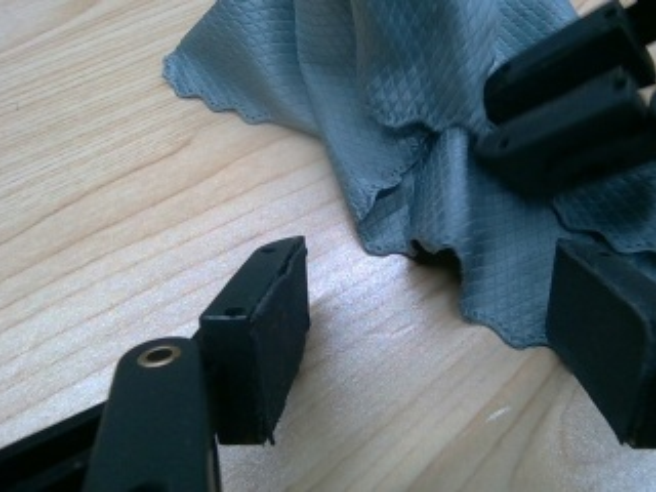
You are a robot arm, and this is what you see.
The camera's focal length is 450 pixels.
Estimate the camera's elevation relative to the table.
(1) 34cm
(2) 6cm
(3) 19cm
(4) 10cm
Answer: 4
